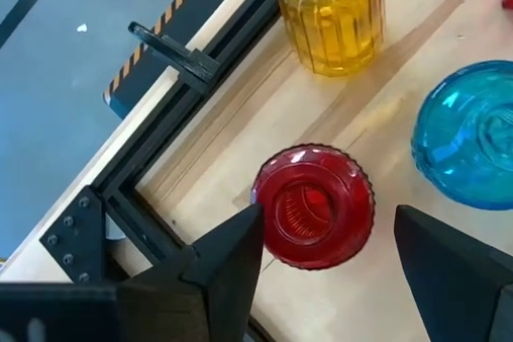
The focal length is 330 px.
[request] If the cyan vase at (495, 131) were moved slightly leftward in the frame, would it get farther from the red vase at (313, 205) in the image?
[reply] no
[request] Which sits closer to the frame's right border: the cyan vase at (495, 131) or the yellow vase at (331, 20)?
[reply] the cyan vase
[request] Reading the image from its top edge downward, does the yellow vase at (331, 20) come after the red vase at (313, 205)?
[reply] no
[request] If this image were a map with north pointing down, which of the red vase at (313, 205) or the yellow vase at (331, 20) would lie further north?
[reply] the red vase
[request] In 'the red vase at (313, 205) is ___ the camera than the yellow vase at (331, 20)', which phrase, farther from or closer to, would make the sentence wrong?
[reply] farther from
